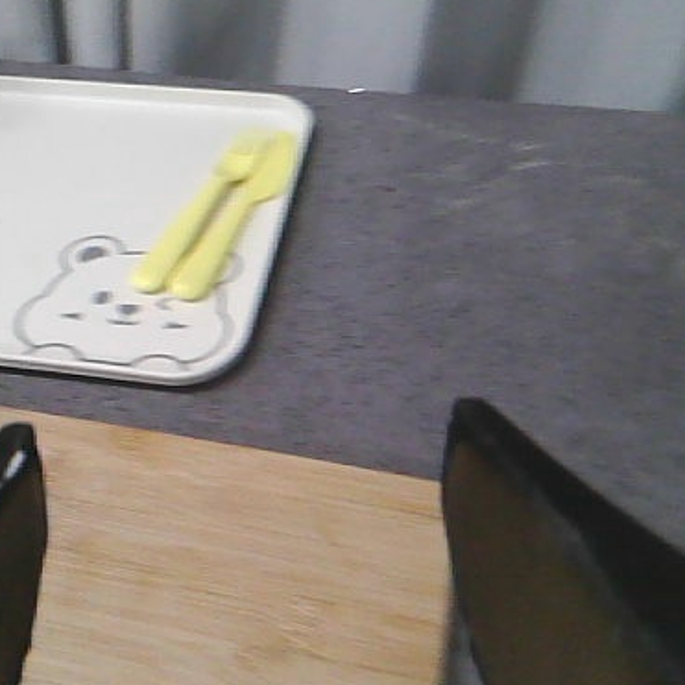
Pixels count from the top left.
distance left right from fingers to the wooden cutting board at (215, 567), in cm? Left 1.1 cm.
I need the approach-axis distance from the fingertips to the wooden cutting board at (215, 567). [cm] ~19.0 cm.
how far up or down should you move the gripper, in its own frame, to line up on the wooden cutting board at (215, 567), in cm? Down 17.7 cm.
